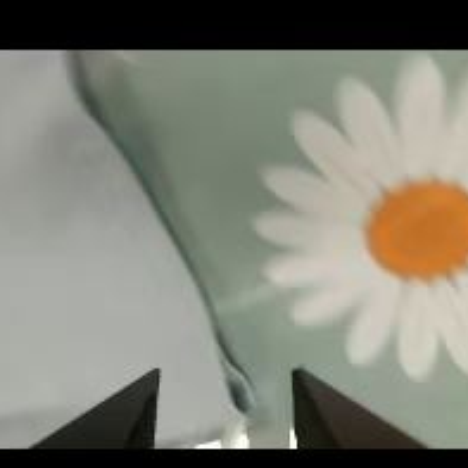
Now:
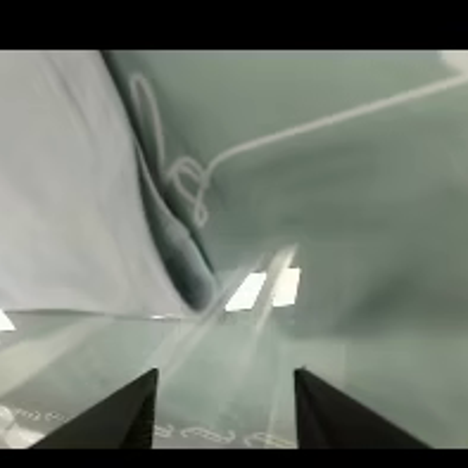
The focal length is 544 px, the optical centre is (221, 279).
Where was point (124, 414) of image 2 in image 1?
on the gripper
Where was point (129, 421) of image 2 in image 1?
on the gripper
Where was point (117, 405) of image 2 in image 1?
on the gripper
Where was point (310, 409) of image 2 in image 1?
on the gripper
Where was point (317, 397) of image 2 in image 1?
on the gripper
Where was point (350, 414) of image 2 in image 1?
on the gripper
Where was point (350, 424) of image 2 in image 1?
on the gripper
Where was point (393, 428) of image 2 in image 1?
on the gripper
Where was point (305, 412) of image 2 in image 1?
on the gripper
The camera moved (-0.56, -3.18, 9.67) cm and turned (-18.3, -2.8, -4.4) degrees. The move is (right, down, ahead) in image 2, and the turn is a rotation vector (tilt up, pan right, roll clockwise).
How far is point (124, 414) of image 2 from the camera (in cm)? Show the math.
In image 1: it moves with the camera, so can't triangulate
Depth ≈ 15.1 cm
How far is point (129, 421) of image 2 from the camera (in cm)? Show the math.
In image 1: it moves with the camera, so can't triangulate
Depth ≈ 15.1 cm
